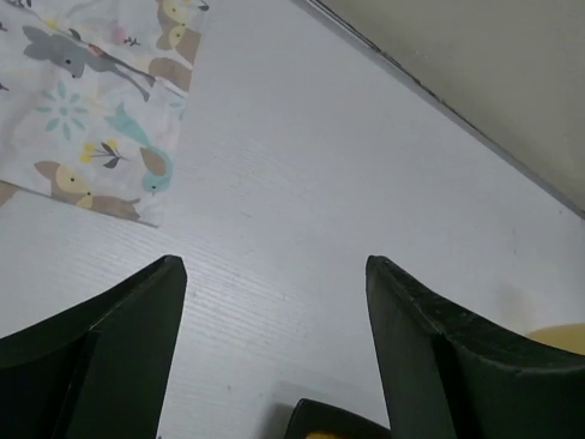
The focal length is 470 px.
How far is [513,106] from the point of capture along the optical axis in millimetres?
686

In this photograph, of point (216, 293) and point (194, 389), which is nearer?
point (194, 389)

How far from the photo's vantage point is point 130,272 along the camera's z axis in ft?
1.132

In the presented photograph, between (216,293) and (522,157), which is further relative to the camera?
(522,157)

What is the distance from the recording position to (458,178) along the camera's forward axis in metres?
0.643

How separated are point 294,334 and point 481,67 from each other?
454mm

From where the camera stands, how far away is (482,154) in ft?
2.306

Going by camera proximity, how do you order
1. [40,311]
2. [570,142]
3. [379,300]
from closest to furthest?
[379,300]
[40,311]
[570,142]

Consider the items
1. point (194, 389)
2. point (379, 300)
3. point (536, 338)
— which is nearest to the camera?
point (379, 300)

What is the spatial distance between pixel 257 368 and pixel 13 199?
22.2 centimetres

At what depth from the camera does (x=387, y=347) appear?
0.116m

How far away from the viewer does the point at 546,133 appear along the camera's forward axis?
28.68 inches

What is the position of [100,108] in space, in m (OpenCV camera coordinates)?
(-0.151, -0.087, 0.364)

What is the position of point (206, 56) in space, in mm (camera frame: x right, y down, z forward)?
(-81, -153, 438)

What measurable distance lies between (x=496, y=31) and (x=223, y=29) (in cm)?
34.5

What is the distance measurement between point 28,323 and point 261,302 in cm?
17.9

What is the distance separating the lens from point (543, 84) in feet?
2.100

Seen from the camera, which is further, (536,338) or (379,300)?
(536,338)

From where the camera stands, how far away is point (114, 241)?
1.128ft

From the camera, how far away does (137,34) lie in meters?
0.401

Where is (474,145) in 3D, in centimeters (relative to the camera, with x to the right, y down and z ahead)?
(27.0, -11.0, 69.5)

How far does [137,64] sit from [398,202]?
1.045 ft
